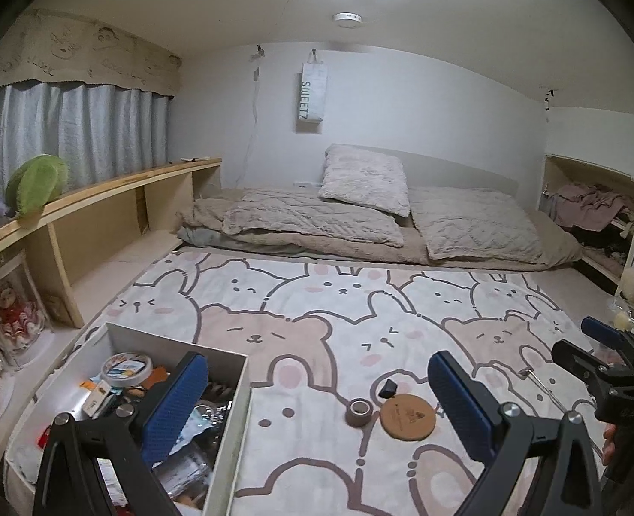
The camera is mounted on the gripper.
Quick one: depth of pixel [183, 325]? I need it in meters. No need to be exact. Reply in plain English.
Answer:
From the viewpoint of this photo, pixel [183, 325] is 0.53m away.
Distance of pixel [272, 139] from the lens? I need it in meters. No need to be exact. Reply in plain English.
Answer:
The distance between the lens and pixel [272, 139] is 1.22m.
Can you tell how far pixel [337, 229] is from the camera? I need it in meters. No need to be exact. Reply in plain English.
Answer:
From the lens, pixel [337, 229] is about 0.95m away.
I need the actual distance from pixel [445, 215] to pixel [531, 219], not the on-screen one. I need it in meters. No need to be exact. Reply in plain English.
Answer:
The segment joining pixel [445, 215] and pixel [531, 219] has a length of 0.71m.
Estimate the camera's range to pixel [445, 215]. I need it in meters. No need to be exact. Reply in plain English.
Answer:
In camera coordinates, pixel [445, 215] has a depth of 1.01m.
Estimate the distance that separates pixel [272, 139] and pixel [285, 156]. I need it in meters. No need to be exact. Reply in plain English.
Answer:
From pixel [272, 139] to pixel [285, 156] it is 0.11m.
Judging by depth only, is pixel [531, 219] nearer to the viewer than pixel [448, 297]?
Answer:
No.
